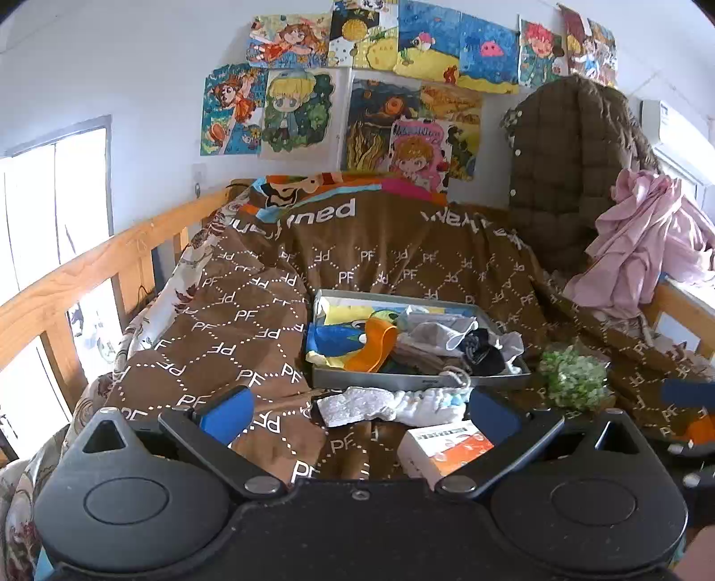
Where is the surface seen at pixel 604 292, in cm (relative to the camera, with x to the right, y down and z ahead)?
(57.3, -3.8, 63.6)

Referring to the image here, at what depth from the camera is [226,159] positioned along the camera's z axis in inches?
44.68

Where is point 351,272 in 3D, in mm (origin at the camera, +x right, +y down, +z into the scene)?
(-21, -77, 721)

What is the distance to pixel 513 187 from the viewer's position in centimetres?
99.0

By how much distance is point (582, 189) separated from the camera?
800 mm

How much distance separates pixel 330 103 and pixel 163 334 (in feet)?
3.44

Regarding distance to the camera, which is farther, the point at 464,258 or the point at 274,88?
the point at 274,88

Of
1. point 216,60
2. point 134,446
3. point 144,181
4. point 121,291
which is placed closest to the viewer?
point 134,446

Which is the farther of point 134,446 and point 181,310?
point 181,310

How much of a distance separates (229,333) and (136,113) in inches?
50.23

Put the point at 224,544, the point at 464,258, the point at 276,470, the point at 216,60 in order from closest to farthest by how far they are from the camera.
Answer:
the point at 224,544
the point at 276,470
the point at 464,258
the point at 216,60

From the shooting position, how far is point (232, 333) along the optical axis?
44.4 centimetres

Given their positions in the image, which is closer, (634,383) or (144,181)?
(634,383)

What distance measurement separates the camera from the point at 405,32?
957 mm

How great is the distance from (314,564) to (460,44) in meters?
1.50

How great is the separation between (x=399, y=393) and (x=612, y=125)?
97.6 centimetres

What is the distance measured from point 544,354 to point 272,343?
18.16 inches

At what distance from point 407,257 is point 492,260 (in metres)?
0.22

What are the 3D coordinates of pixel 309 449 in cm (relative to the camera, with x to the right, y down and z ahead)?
(-5.8, 15.7, 34.4)

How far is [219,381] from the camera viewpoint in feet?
1.13

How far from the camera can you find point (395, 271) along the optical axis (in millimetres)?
745

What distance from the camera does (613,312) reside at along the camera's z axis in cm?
61.3

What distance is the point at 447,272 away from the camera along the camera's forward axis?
30.52 inches
